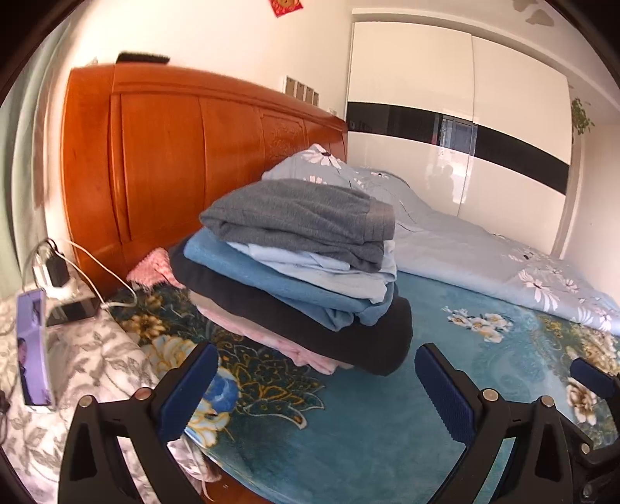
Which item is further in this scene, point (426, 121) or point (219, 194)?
point (426, 121)

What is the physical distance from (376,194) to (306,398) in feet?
3.163

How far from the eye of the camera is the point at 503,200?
1.389m

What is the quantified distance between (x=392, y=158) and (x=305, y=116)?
983 mm

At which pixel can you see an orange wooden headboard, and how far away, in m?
(174,174), 0.525 m

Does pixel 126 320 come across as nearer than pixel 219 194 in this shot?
Yes

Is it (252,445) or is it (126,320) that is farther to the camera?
(126,320)

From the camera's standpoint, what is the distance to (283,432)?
0.241 metres

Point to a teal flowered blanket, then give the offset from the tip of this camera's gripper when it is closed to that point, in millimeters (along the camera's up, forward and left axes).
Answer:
(388,427), offset (-174, 119, -99)

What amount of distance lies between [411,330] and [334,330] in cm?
10.1

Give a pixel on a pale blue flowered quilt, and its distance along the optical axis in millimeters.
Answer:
(465, 248), 756 millimeters

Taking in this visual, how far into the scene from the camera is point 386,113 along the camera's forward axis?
5.190ft

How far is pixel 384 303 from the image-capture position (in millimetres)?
267

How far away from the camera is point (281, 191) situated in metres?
0.314

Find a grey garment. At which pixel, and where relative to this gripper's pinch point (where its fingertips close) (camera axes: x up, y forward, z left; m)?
(298, 216), offset (0.097, 0.147, 0.017)

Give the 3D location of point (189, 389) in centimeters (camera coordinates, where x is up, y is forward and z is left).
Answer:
(-4.8, 7.6, 5.0)

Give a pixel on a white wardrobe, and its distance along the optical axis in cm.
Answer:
[465,116], 127.5 cm

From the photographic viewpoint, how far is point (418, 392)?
30.1 cm

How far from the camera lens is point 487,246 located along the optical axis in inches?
32.34

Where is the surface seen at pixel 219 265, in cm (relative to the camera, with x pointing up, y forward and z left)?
(0.5, 30.0, 12.7)

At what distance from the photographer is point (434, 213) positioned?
1291mm

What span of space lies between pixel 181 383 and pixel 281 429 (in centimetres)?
23.4
